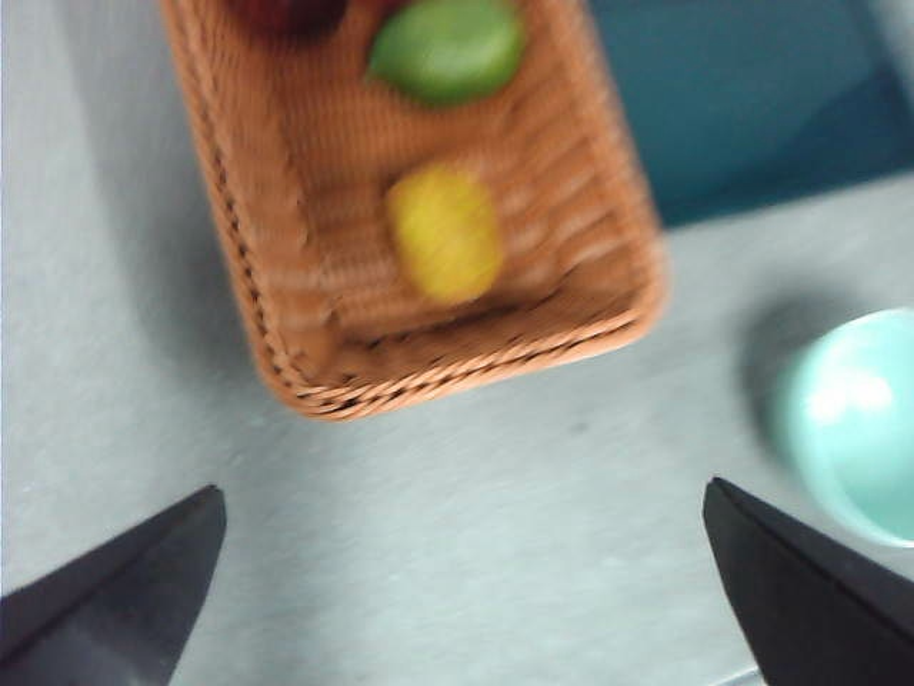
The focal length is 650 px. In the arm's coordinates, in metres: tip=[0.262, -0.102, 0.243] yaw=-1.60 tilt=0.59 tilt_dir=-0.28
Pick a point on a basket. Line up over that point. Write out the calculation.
Basket: pixel (339, 229)
Where the gripper would land: (404, 489)
Offset right in the image ≈ -0.037 m
Offset up in the image ≈ 0.136 m
Image right, in the arm's axes = (cos(yaw), sin(yaw)) = (cos(-1.60), sin(-1.60)) = (-0.029, -1.000)
Image up, in the arm's axes = (-sin(yaw), cos(yaw)) = (1.000, -0.029)
Move = offset right × image right + offset up × image up = -0.037 × (-0.029, -1.000) + 0.136 × (1.000, -0.029) = (0.137, 0.033) m
Target = tip + move = (0.262, -0.102) + (0.137, 0.033) = (0.399, -0.069) m
Length of the move = √(0.137² + 0.033²) = 0.141 m
Lined up already (within 0.02 m)? 0.141 ≥ 0.02, so no
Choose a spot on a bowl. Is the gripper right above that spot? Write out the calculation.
Bowl: pixel (857, 426)
Where the gripper would land: (404, 489)
Offset right in the image ≈ 0.269 m
Offset up in the image ≈ 0.033 m
Image right, in the arm's axes = (cos(yaw), sin(yaw)) = (cos(-1.60), sin(-1.60)) = (-0.029, -1.000)
Image up, in the arm's axes = (-sin(yaw), cos(yaw)) = (1.000, -0.029)
Move = offset right × image right + offset up × image up = 0.269 × (-0.029, -1.000) + 0.033 × (1.000, -0.029) = (0.025, -0.270) m
Target = tip + move = (0.262, -0.102) + (0.025, -0.270) = (0.287, -0.372) m
Length of the move = √(0.025² + (-0.270)²) = 0.271 m
Lined up (within 0.02 m)? 0.271 ≥ 0.02, so no
